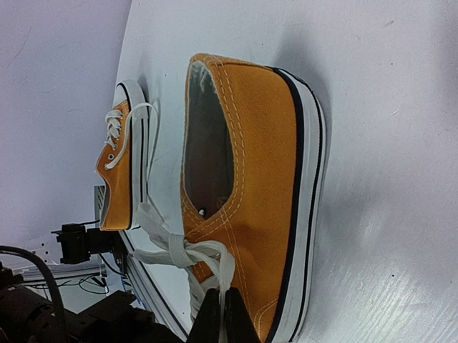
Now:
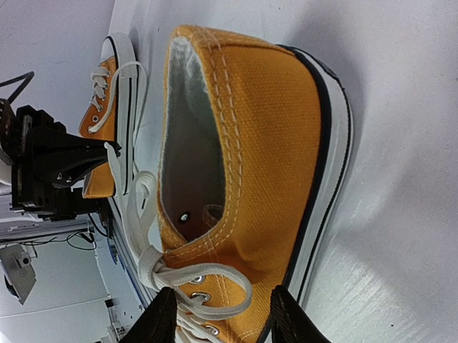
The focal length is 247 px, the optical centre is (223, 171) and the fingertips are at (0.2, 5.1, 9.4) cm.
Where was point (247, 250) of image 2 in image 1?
[255, 214]
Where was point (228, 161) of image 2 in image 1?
[234, 139]
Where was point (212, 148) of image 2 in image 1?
[221, 145]
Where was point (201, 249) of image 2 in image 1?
[218, 222]
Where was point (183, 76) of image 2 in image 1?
[198, 91]
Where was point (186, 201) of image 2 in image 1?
[203, 194]
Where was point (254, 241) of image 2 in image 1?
[259, 205]
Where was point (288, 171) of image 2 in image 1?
[276, 142]
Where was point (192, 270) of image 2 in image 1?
[211, 242]
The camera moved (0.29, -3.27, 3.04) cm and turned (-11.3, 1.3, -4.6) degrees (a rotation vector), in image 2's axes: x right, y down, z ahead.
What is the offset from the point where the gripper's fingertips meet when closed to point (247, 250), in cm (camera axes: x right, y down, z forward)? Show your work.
Same point in image 1: (255, 214)
Lens distortion: small
Corrected for the turn = (255, 214) rotated by (11.3, -1.3, 4.6) degrees = (247, 167)
Shift in y = 167 - 250 = -83 px
Pixels from centre = 167 - 171 = -4 px
Depth = (focal length × move down - pixels from centre × move ahead) / shift = (247 × (-3.27) - (-4) × 3.04) / (-83) = (-807.69 - (-12.16)) / (-83) = -795.53 / (-83) = 9.6 cm
Right of the camera = (x - centre x) × depth / focal length = (247 - 223) × 9.6 / 247 = 0.9 cm
Down from the camera = (y - centre y) × depth / focal length = (250 - 171) × 9.6 / 247 = 3.1 cm
Offset = (right, down, depth) - fingertips = (0.9, 3.1, 9.6) - (0.2, 5.1, 9.4) = (0.7, -2.0, 0.2) cm
If I closed now, would that point be between the fingertips? maybe
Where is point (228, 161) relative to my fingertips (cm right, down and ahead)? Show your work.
Same point in image 1: (234, 139)
Lens distortion: small
Corrected for the turn = (234, 139) rotated by (11.3, -1.3, 4.6) degrees = (233, 88)
Shift in y = 88 - 161 = -73 px
Pixels from centre = 88 - 171 = -83 px
Depth = (focal length × move down - pixels from centre × move ahead) / shift = (247 × (-3.27) - (-83) × 3.04) / (-73) = (-807.69 - (-252.32)) / (-73) = -555.37 / (-73) = 7.6 cm
Right of the camera = (x - centre x) × depth / focal length = (228 - 223) × 7.6 / 247 = 0.2 cm
Down from the camera = (y - centre y) × depth / focal length = (161 - 171) × 7.6 / 247 = -0.3 cm
Offset = (right, down, depth) - fingertips = (0.2, -0.3, 7.6) - (0.2, 5.1, 9.4) = (0.0, -5.4, -1.8) cm
If I closed now, would that point be between the fingertips? no
